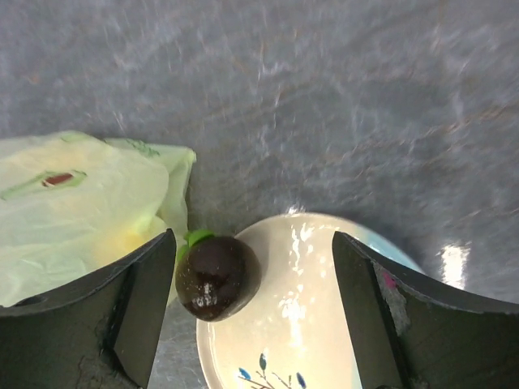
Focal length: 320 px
In image terms, the vertical direction the small dark purple-brown round fruit seen at (219, 271) must move to reach the plate seen at (287, 340) is down.
To reach the plastic bag seen at (85, 198), the small dark purple-brown round fruit seen at (219, 271) would have to move horizontally in the image, toward the left.
The plate seen at (287, 340), as compared with the plastic bag seen at (85, 198), is found further to the right in the image.
Vertical direction in the photo, the plastic bag seen at (85, 198) to the small dark purple-brown round fruit seen at (219, 271): down.
